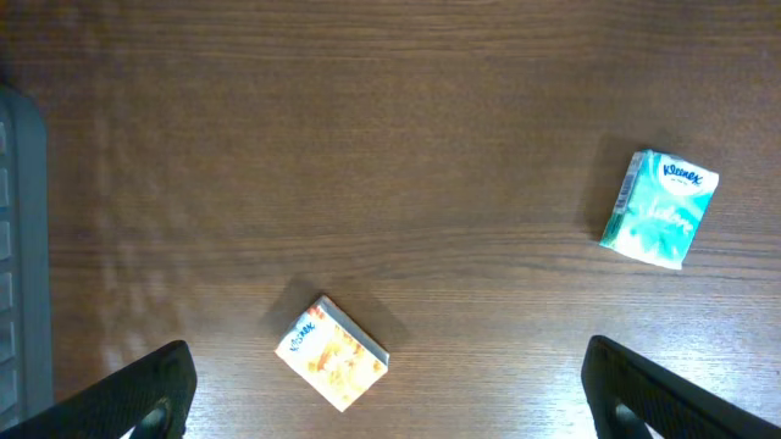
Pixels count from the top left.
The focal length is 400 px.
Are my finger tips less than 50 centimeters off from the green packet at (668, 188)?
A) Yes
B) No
A
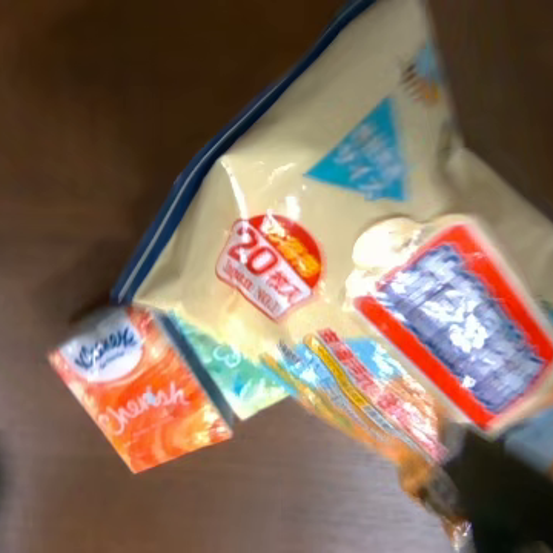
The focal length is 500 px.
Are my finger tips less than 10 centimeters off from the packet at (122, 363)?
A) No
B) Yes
A
